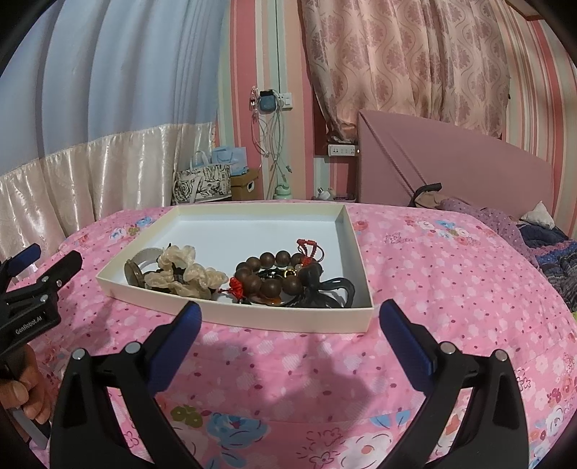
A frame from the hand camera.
Question: Would you say pixel <421, 246> sits under 47 centimeters away from the camera?
Answer: Yes.

Question: In this picture, how far from the camera is pixel <151, 158> in centimeters? Leave out the unit.
Answer: 61.7

Question: From the camera's point of view, is pixel <341, 73> or pixel <346, 266> farther away?
Answer: pixel <341, 73>

Question: How far back from the lens is pixel <237, 257> in centimeters? Leave out the unit.
Answer: 29.9

Question: What distance separates pixel <408, 109> from the camera in centimeters? Leave out the unit.
Answer: 92.6

